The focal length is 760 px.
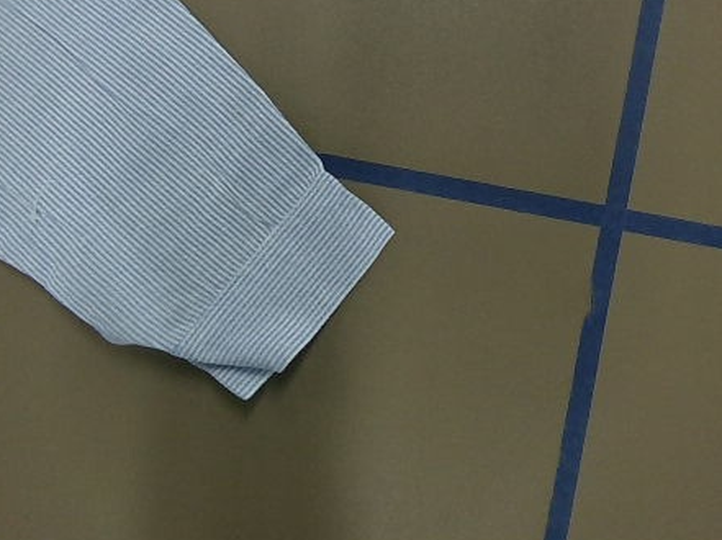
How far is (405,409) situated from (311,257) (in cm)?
8.1

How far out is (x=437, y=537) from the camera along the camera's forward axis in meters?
0.348

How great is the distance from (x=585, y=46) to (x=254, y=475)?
24.7cm

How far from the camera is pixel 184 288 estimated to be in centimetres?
34.2

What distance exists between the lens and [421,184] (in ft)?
1.135

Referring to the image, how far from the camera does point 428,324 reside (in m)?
0.347

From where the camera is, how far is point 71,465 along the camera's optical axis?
1.152 feet

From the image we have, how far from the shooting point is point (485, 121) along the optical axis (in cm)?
34.5

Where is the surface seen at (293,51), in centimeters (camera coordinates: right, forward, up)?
(-3.1, 34.6, 10.2)

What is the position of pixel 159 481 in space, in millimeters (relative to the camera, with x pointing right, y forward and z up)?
(-92, 351, -96)

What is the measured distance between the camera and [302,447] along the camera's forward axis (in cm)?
34.9

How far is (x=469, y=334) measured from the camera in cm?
34.7

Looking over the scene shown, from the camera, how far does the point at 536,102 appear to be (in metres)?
0.344

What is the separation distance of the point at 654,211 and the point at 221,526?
242mm

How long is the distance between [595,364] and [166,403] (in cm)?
19.6

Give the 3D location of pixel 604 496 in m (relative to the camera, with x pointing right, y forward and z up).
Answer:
(0.109, 0.346, -0.101)

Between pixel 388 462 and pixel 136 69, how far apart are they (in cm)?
21.5

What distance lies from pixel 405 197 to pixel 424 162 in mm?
18
